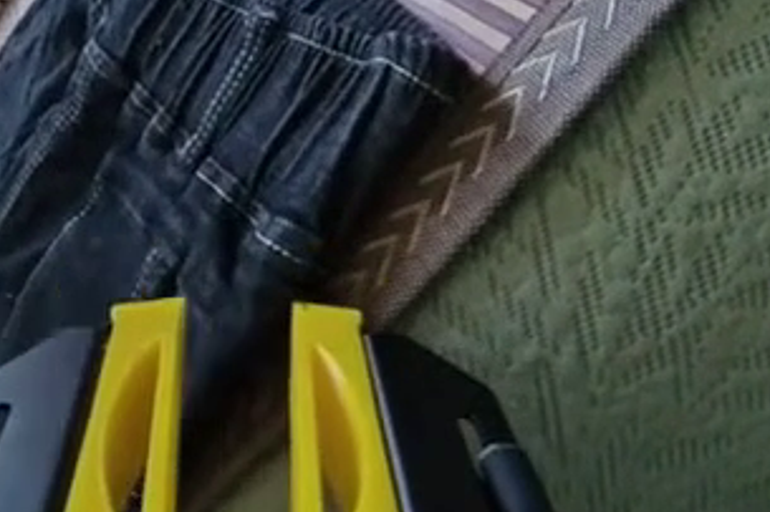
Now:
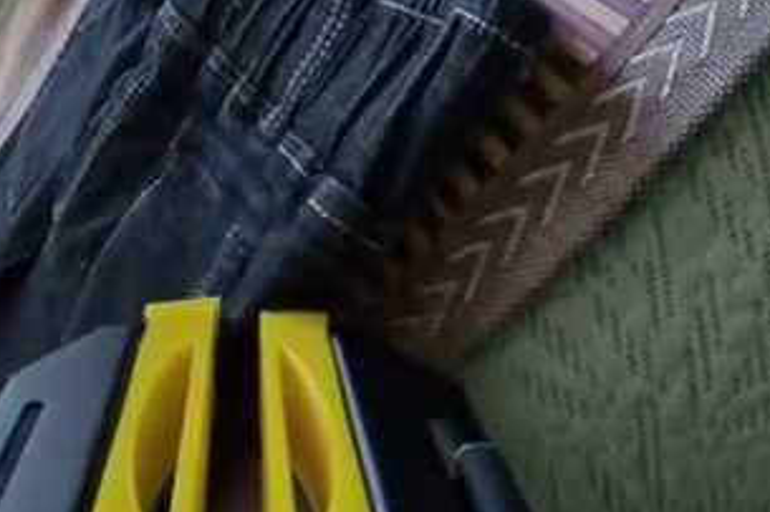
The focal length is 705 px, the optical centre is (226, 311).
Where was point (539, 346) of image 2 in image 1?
[442, 321]
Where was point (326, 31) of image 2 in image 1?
[238, 63]
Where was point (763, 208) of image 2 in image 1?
[631, 188]
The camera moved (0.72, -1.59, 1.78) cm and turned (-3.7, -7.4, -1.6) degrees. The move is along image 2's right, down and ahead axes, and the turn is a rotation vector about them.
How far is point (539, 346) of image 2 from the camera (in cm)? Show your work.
In image 1: (442, 321)
Lens distortion: too large to triangulate
Depth by eye: about 16.5 cm
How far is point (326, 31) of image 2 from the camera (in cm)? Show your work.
In image 1: (238, 63)
Lens distortion: too large to triangulate
Depth by eye: about 24.4 cm
